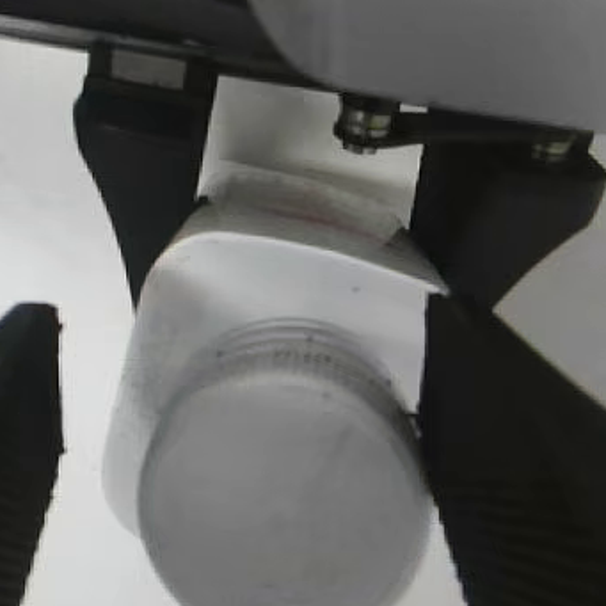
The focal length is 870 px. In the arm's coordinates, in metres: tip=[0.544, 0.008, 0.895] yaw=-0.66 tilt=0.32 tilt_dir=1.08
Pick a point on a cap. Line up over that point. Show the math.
Cap: pixel (283, 505)
Going straight down, the gripper lands at: (242, 365)
Gap right in the image ≈ 0.006 m
Gap up in the image ≈ -0.014 m
Image right, in the arm's axes = (cos(yaw), sin(yaw)) = (cos(-0.66), sin(-0.66)) = (0.790, -0.613)
Image up, in the arm's axes = (-sin(yaw), cos(yaw)) = (0.613, 0.790)
Move = gap right * image right + gap up * image up = 0.006 * (0.790, -0.613) + (-0.014) * (0.613, 0.790) = (-0.004, -0.015) m
Goal = tip + move = (0.544, 0.008) + (-0.004, -0.015) = (0.540, -0.007) m
Length of the move = sqrt((-0.004)^2 + (-0.015)^2) = 0.016 m
Lined up before the move (within 0.02 m)? 0.016 < 0.02, so yes
